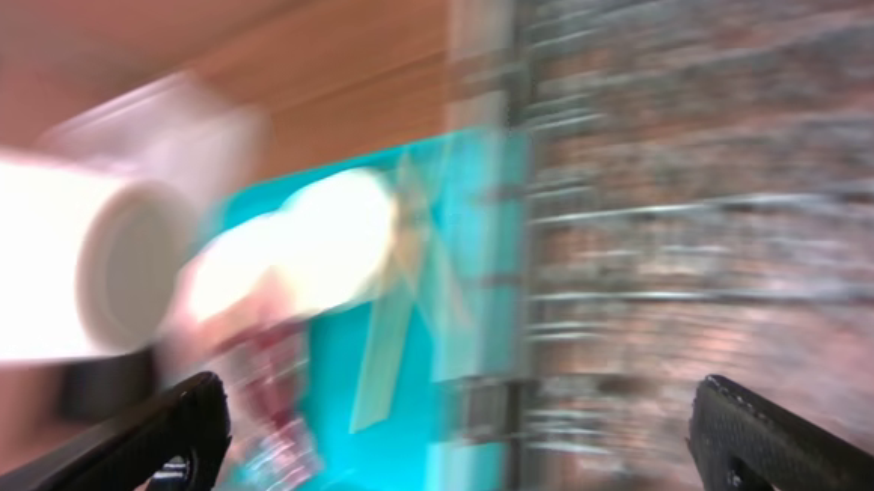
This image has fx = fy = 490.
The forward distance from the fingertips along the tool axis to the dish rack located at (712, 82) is 253 millimeters.
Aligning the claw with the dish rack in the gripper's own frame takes 162 millimeters right and 22 millimeters up.
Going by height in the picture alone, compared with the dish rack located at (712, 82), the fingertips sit lower.
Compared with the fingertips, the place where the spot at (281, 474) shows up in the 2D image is lower.
